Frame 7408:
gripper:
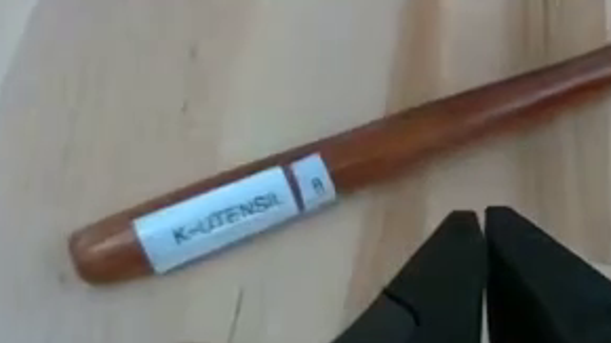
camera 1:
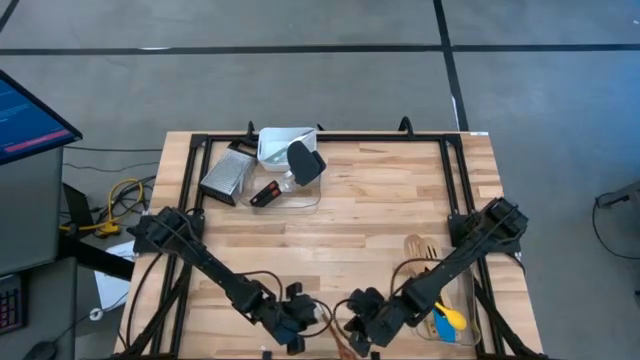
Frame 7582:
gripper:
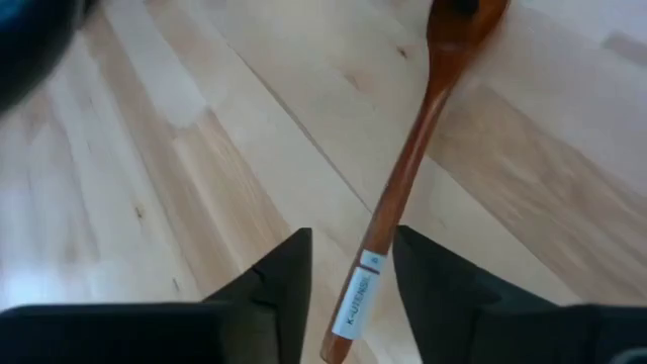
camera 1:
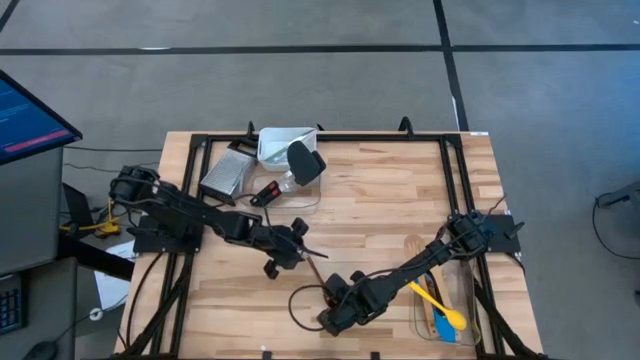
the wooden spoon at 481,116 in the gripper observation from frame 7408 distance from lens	15 cm.
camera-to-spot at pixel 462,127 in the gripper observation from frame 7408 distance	14 cm.
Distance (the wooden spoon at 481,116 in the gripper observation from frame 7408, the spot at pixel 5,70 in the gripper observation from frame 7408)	10 cm.
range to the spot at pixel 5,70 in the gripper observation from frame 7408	15 cm.
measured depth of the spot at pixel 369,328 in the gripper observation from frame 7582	16 cm.
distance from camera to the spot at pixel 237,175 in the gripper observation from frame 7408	14 cm.
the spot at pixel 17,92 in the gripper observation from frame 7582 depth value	43 cm.
